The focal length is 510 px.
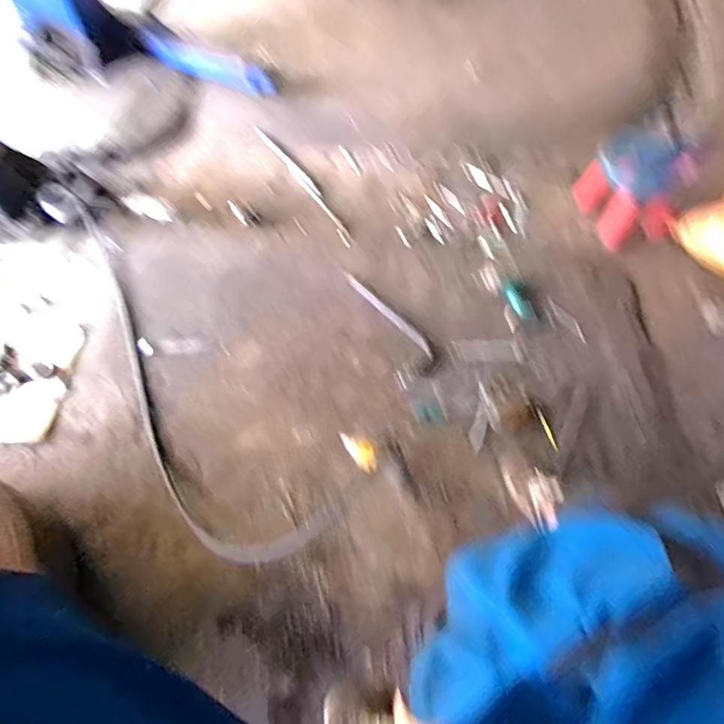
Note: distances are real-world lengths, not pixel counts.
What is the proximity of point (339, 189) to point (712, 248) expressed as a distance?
4.769ft

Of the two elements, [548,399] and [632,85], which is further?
[632,85]

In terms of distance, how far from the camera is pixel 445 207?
210.9cm

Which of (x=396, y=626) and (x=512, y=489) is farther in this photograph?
(x=512, y=489)

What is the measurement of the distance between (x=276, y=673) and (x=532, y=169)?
6.884 feet

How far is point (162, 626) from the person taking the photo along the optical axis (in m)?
1.135

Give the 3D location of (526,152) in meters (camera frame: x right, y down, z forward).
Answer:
(0.724, -0.922, 2.227)

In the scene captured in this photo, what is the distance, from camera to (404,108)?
231.9 centimetres

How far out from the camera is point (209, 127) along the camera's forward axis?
89.98 inches

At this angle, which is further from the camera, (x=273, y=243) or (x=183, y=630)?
(x=273, y=243)

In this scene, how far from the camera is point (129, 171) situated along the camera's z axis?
7.199ft

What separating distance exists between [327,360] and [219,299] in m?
0.448

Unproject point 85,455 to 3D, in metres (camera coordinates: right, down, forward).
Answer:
(-0.745, 0.252, 1.366)

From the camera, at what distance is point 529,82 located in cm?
232.1

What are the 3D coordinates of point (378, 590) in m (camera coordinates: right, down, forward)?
(0.041, 0.574, 1.273)

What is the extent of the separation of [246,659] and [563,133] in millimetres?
2329

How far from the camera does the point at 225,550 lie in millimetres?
1241

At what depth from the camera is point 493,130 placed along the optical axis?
2261 mm

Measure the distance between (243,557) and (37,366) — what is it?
0.876 m

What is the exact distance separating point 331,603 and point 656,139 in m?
1.773

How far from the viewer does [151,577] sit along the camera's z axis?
1.218 metres

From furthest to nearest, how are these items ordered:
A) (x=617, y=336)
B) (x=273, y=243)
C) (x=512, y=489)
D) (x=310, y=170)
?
(x=310, y=170), (x=273, y=243), (x=617, y=336), (x=512, y=489)

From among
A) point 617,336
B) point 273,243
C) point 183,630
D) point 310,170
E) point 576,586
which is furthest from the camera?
point 310,170
